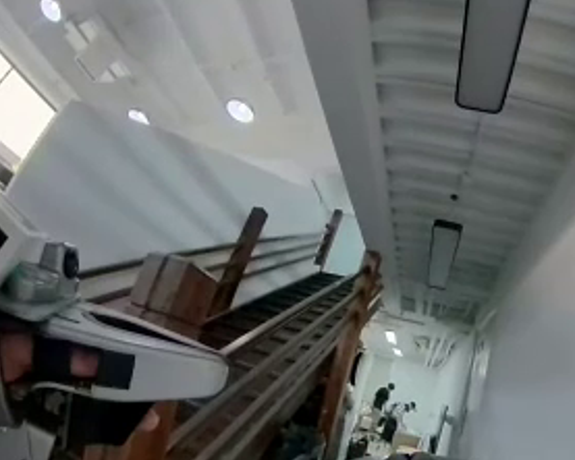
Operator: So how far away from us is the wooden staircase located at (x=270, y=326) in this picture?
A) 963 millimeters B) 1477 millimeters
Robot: B) 1477 millimeters
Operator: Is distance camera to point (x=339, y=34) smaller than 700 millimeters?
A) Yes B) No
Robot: B) No
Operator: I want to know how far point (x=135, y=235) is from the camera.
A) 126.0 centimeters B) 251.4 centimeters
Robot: B) 251.4 centimeters
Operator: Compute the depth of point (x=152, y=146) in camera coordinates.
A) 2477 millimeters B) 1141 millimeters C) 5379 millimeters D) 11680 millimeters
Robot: A) 2477 millimeters
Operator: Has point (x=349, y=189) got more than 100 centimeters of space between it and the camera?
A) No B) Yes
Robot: B) Yes
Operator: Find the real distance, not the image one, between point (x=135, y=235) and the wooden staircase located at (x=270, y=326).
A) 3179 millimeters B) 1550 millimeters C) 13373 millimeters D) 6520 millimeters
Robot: B) 1550 millimeters
